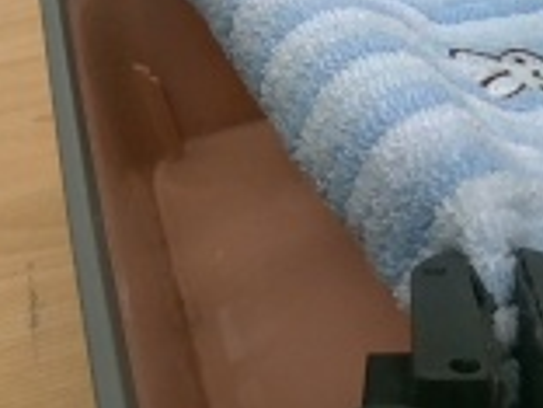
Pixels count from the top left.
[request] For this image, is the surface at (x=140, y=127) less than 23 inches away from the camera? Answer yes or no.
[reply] yes
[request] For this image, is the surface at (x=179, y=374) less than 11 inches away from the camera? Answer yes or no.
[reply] yes
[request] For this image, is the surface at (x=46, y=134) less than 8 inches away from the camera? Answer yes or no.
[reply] no
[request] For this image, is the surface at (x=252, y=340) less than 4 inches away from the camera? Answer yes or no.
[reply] no
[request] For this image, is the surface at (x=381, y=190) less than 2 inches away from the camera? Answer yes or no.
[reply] no
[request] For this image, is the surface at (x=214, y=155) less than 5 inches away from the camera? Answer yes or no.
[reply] no
